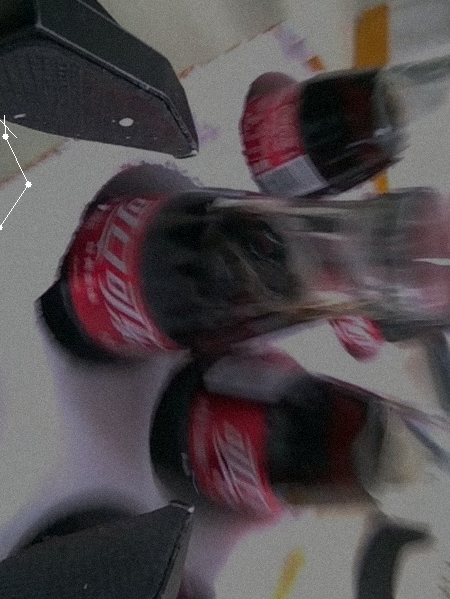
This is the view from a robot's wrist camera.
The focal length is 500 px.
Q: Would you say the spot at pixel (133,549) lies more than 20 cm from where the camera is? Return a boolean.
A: false
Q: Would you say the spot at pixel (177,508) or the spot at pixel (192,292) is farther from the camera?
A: the spot at pixel (192,292)
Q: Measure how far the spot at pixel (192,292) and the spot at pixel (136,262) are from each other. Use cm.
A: around 1.8 cm
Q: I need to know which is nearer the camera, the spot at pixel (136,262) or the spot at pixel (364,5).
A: the spot at pixel (136,262)
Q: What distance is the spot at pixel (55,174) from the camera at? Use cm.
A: around 11.9 cm
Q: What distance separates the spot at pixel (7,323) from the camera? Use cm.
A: around 12.0 cm
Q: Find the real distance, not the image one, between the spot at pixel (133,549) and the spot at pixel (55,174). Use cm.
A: around 8.4 cm
